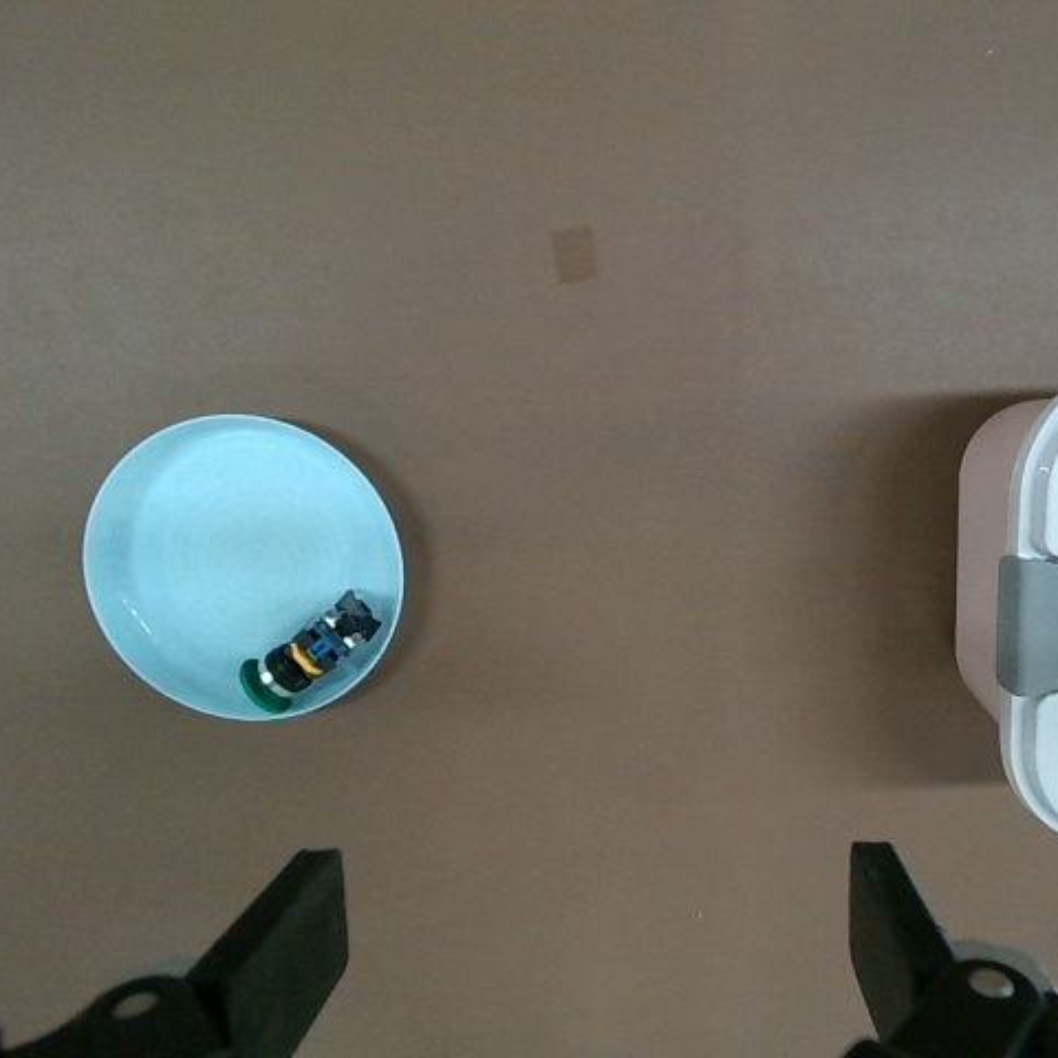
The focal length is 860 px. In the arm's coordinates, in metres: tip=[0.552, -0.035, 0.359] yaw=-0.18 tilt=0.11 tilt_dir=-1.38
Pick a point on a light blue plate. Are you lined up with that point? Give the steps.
Light blue plate: pixel (232, 527)
Where the gripper would land: (615, 526)
Gap right in the picture ≈ -0.231 m
Gap up in the picture ≈ 0.006 m
Picture right, in the arm's axes = (cos(yaw), sin(yaw)) = (cos(-0.18), sin(-0.18)) = (0.984, -0.179)
Picture up, in the arm's axes = (-sin(yaw), cos(yaw)) = (0.179, 0.984)
Move = gap right × picture right + gap up × picture up = -0.231 × (0.984, -0.179) + 0.006 × (0.179, 0.984) = (-0.226, 0.047) m
New position = tip + move = (0.552, -0.035) + (-0.226, 0.047) = (0.326, 0.012) m
Length of the move = √((-0.226)² + 0.047²) = 0.231 m
Lined up (within 0.02 m)? 0.231 ≥ 0.02, so no
